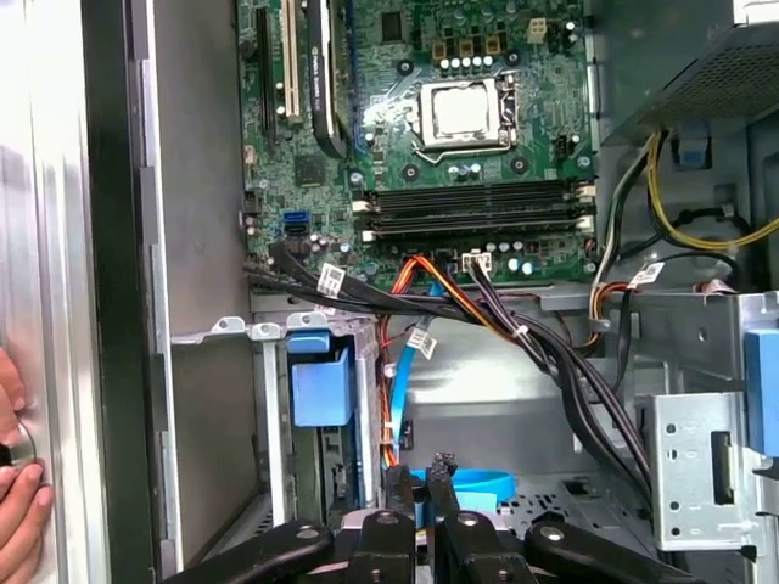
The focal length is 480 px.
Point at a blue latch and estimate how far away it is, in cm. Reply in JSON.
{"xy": [761, 343], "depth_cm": 17.4}
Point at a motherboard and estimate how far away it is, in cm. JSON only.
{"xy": [412, 127], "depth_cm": 33.7}
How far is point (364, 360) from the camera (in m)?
0.217
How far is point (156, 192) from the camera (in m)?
0.194
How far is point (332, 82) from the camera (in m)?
0.272
